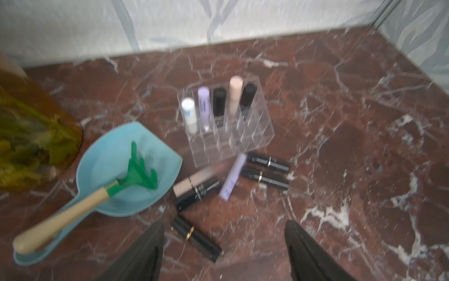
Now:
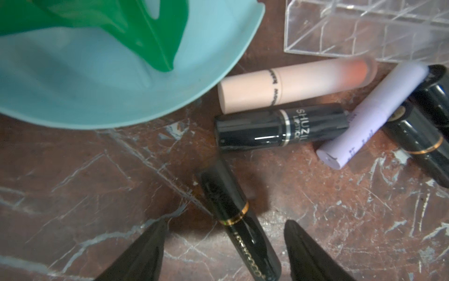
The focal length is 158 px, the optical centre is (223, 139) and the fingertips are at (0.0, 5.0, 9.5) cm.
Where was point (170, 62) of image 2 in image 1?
[156, 185]
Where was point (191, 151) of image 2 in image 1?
[169, 215]
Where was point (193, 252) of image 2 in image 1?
[177, 265]
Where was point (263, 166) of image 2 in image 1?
[199, 211]
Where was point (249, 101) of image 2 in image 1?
[183, 189]
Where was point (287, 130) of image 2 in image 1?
[198, 194]
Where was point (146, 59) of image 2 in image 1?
[148, 187]
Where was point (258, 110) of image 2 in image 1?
[188, 191]
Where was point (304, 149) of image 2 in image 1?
[215, 198]
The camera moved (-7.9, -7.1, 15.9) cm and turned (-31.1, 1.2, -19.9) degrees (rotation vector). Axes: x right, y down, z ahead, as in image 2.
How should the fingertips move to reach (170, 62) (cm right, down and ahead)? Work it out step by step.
In image 1: (156, 185)
Lens distortion: small
Without the rotation = (156, 185) rotated by (31.1, -1.2, 19.9) degrees = (153, 71)
Disparity in x = 153 − 170 = -17 px
Pixels from centre = 153 − 223 = -70 px
Depth = (focal length × move right − pixels from centre × move ahead) / disparity = (158 × (-7.9) − (-70) × 15.9) / (-17) = (-1248.2 − (-1113)) / (-17) = -135.2 / (-17) = 8.0 cm
Right of the camera ≈ -2.7 cm
Down from the camera ≈ -3.7 cm
Offset = (right, down, depth) − fingertips = (-2.7, -3.7, 8.0) − (0.0, 5.0, 9.5) = (-2.7, -8.7, -1.5) cm
Between the fingers? no
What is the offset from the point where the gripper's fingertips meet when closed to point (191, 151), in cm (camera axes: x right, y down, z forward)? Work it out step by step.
In image 1: (169, 215)
Lens distortion: small, but non-square pixels can throw off triangulation
Estimated depth ≈ 9.6 cm
Right of the camera = (x − centre x) × depth / focal length = (191 − 223) × 9.6 / 158 = -1.9 cm
Down from the camera = (y − centre y) × depth / focal length = (151 − 139) × 9.6 / 158 = 0.7 cm
Offset = (right, down, depth) − fingertips = (-1.9, 0.7, 9.6) − (0.0, 5.0, 9.5) = (-1.9, -4.3, 0.1) cm
Between the fingers? no
